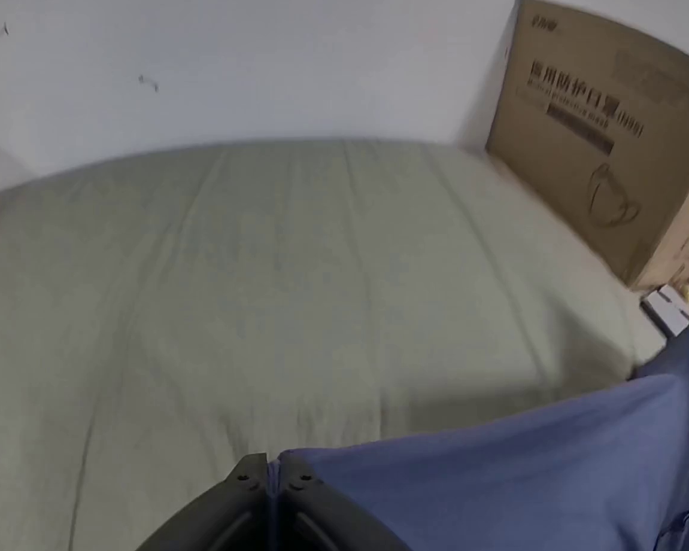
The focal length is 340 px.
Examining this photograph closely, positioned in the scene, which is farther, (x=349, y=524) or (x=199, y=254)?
(x=199, y=254)

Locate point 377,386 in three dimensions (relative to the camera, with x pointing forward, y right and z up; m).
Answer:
(0.327, 0.035, -0.109)

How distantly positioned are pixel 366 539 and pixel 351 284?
14.63 inches

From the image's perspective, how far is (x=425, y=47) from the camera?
734mm

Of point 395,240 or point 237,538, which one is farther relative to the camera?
point 395,240

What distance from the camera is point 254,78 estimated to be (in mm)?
679

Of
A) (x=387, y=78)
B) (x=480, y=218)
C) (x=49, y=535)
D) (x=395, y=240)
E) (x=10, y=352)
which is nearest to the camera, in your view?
(x=49, y=535)

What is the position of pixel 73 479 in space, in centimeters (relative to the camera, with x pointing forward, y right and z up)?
(19.4, -23.2, -17.9)

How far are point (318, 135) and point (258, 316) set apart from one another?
0.61 metres

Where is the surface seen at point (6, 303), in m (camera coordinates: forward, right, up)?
(0.313, -0.471, -0.025)

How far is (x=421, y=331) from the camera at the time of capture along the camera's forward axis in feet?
1.28

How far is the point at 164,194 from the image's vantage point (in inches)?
21.32

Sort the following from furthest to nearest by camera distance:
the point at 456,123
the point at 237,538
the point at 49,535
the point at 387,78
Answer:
the point at 456,123
the point at 387,78
the point at 49,535
the point at 237,538

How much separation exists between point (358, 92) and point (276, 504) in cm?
86.9

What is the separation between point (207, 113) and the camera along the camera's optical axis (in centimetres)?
69.6

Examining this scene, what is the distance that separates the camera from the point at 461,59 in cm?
77.7

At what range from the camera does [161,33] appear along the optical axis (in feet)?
1.76

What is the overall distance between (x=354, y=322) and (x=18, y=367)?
405 millimetres

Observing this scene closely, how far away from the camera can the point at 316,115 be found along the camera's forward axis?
2.575 ft

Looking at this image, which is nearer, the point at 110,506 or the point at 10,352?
the point at 110,506

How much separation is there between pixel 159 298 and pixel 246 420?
0.633ft

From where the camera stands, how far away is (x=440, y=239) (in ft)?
1.75

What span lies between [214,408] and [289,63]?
730 millimetres
